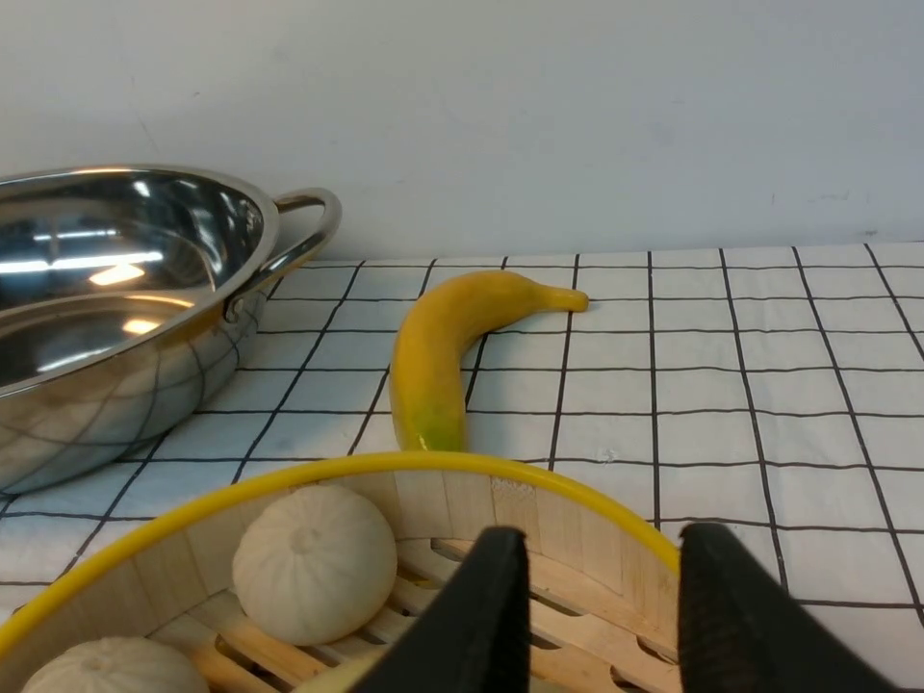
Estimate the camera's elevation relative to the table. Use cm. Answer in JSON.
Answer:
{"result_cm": 25.2}
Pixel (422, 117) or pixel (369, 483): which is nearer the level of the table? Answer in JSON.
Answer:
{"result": "pixel (369, 483)"}
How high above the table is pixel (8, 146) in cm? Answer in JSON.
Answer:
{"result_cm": 7.9}
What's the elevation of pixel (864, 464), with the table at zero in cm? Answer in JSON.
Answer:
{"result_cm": 0.0}
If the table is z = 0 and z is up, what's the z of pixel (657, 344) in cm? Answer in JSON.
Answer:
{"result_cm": 0.0}
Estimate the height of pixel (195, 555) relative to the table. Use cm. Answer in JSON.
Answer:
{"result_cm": 4.5}
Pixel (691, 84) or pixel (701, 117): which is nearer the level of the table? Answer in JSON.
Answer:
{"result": "pixel (701, 117)"}
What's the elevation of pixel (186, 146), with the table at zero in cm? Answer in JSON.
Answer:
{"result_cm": 7.6}
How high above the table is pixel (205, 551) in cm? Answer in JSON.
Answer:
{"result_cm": 4.6}
